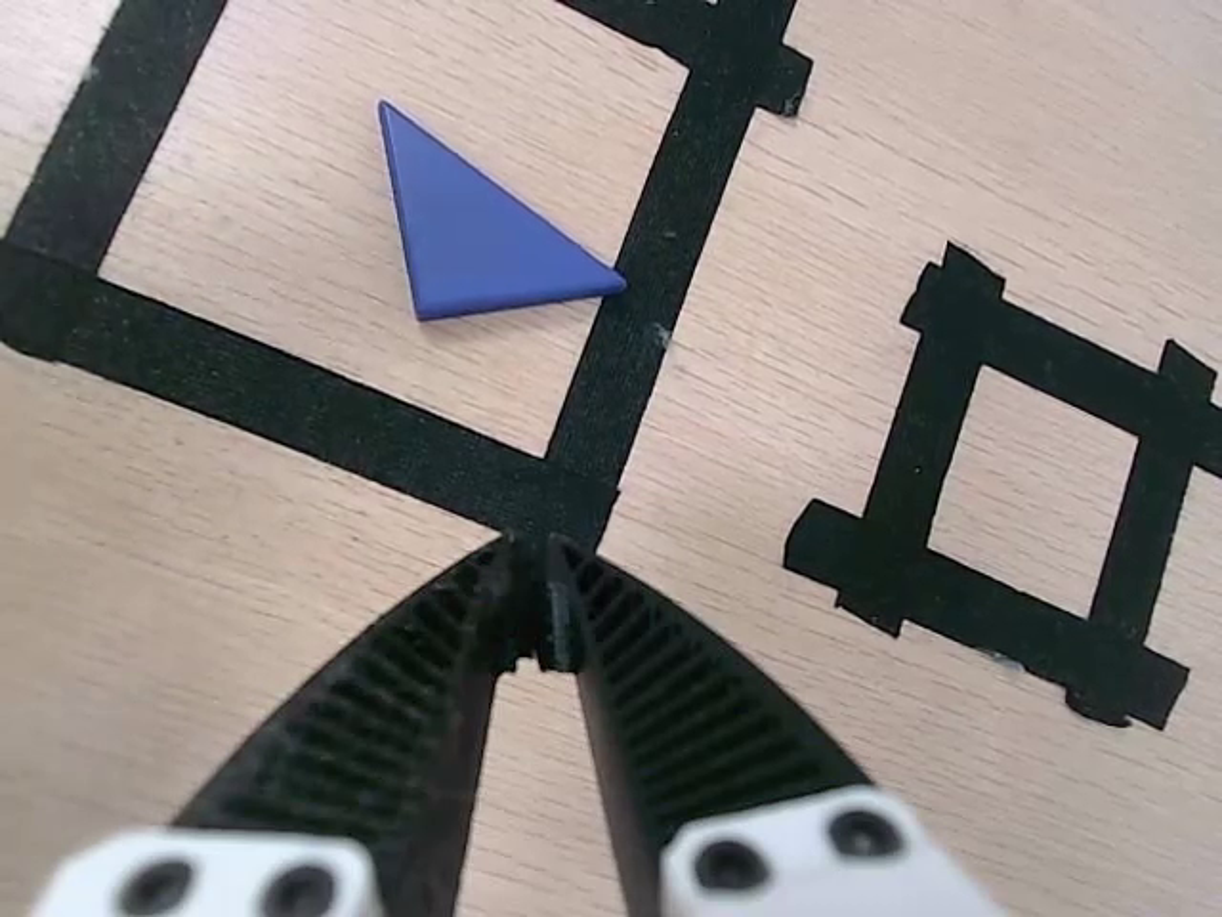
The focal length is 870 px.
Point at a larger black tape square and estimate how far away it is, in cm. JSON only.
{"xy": [289, 392], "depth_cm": 18.5}
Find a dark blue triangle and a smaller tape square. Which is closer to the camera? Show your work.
Dark blue triangle: pixel (480, 230), depth ≈ 18.9 cm
Smaller tape square: pixel (1012, 480), depth ≈ 22.2 cm
Compare the depths: 18.9 < 22.2
Answer: dark blue triangle
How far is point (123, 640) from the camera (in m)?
0.174
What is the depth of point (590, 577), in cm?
12.6
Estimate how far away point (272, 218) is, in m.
0.188
